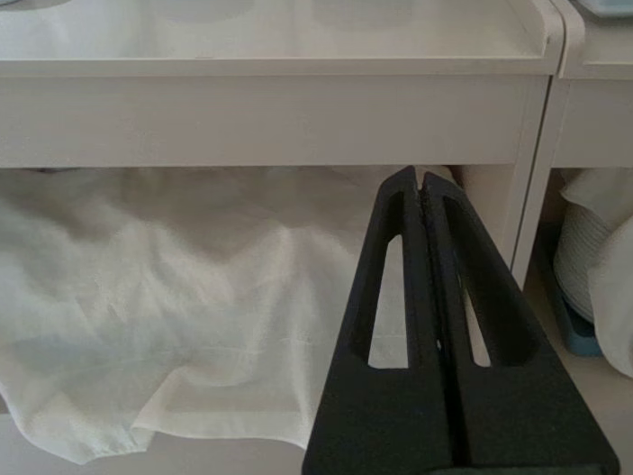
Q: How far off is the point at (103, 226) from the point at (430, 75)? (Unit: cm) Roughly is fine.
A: 50 centimetres
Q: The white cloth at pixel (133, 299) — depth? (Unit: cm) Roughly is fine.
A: 78 centimetres
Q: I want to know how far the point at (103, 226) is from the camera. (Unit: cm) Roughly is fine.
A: 78 centimetres
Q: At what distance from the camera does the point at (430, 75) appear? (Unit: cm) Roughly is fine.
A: 46 centimetres
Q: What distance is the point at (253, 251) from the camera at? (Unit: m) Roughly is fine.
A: 0.74 metres
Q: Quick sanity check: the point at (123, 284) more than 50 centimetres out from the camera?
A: Yes
